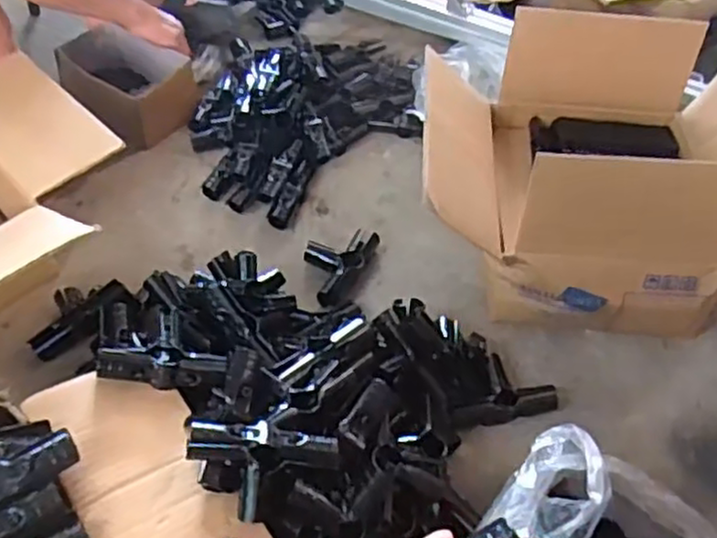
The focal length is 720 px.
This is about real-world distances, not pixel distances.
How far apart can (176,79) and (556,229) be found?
2.258 ft

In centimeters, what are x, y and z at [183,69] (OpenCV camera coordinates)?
(-29.6, -33.6, 121.1)

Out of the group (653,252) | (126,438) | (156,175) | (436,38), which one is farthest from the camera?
(436,38)

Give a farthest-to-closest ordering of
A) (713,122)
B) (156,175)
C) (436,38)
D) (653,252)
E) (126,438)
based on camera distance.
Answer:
(436,38) → (156,175) → (713,122) → (653,252) → (126,438)

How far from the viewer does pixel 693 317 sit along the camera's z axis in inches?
36.91

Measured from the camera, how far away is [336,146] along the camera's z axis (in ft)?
3.861

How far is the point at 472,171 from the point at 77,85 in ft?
2.174

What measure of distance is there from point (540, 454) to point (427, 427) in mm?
120

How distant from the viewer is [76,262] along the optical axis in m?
1.016

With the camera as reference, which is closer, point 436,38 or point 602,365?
point 602,365

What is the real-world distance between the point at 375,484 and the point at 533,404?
0.311 m

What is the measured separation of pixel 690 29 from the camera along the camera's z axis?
3.379 feet

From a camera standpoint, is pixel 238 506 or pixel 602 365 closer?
pixel 238 506

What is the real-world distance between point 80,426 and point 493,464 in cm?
44.4

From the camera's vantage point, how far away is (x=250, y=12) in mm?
1358

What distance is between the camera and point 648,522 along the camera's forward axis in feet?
2.425

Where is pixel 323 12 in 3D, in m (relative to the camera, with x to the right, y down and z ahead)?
(-0.072, -0.521, 1.461)

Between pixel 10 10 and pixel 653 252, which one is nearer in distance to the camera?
pixel 653 252

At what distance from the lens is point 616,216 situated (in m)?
0.851

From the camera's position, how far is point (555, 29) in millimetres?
1058

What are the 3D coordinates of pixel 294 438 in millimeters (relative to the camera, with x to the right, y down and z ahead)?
(-57, 153, 650)

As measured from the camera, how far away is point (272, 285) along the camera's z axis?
36.19 inches

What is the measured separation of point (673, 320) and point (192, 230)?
0.681 meters
